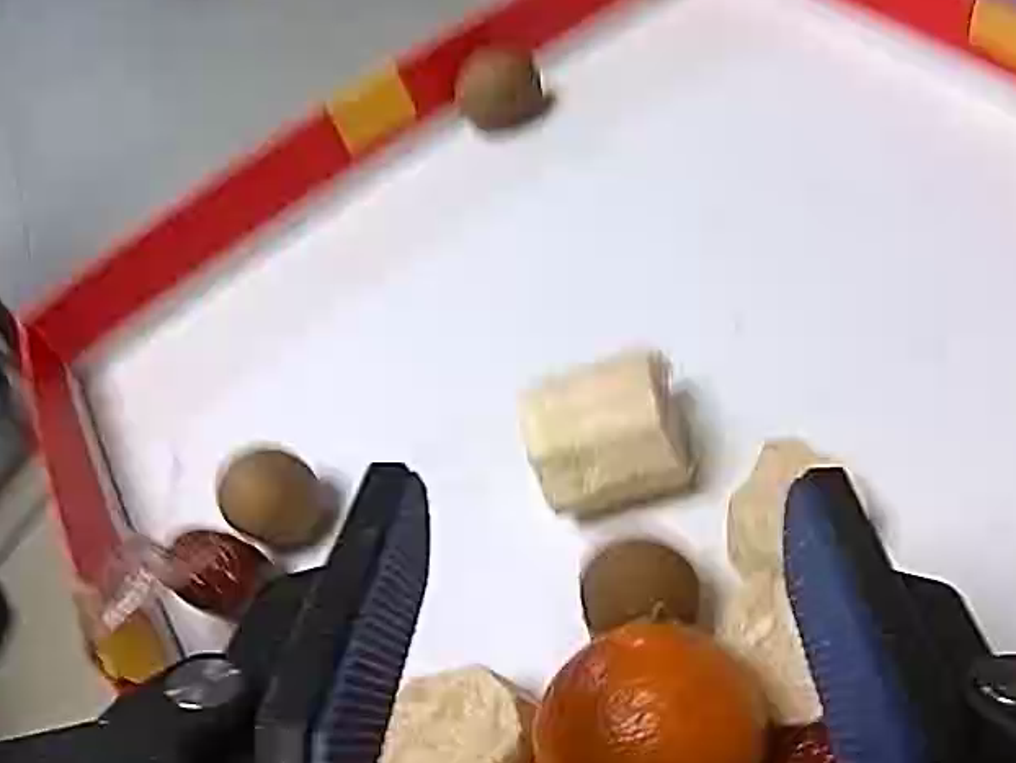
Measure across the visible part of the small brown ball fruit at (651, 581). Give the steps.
True size: about 2.0 cm
Edge pixels: (579, 591), (698, 576)
Size in pixels = sqrt((698 - 579)^2 + (591 - 576)^2) = 120 px
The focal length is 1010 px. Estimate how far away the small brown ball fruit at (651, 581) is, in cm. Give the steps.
Distance from the camera = focal length * true size / size in pixels = 1010 * 2.0 / 120 = 16.8 cm
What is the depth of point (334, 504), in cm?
21.5
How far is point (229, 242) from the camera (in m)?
0.28
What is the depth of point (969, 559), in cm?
17.1
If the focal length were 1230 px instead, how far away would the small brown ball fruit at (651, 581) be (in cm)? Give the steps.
Distance from the camera = focal length * true size / size in pixels = 1230 * 2.0 / 120 = 20.5 cm
